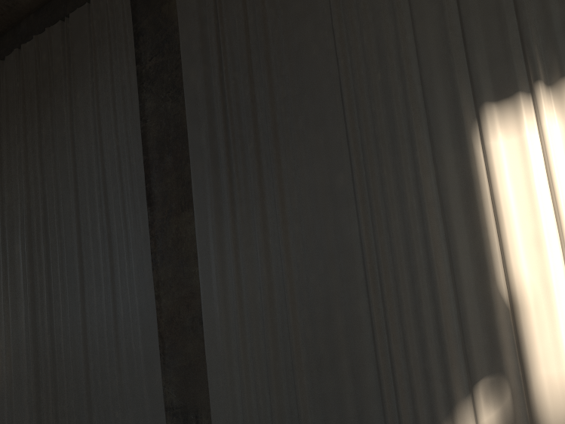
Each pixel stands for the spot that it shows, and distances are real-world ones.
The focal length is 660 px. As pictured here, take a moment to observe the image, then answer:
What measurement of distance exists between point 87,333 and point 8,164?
3.97m

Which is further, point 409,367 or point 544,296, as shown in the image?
point 409,367

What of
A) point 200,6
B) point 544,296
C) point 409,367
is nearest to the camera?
point 544,296

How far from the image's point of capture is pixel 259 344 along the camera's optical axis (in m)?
8.48

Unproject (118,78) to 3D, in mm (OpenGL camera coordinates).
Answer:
(-2668, 2134, -10998)

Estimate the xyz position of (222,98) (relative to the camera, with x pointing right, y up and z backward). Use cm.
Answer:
(-85, 157, -955)

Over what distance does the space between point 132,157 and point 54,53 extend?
3035 mm

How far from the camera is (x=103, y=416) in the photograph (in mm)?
9838

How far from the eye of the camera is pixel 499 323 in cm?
681

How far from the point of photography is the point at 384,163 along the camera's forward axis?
7.92m

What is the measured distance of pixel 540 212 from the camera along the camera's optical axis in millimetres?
6826

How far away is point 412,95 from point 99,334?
5906mm

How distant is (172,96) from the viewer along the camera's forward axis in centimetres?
1042

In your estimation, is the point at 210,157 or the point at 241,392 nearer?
the point at 241,392

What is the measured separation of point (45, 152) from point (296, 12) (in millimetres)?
5315

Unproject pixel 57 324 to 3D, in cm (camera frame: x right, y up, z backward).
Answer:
(-377, -187, -1085)

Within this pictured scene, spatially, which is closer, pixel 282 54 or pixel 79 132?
pixel 282 54

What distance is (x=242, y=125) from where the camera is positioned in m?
9.35

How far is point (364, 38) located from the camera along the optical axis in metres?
8.39

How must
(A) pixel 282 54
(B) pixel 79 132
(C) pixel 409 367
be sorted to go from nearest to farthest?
(C) pixel 409 367, (A) pixel 282 54, (B) pixel 79 132

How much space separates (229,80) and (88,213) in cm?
332

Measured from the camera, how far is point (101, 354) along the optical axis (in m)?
10.1

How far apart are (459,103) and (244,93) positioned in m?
3.07
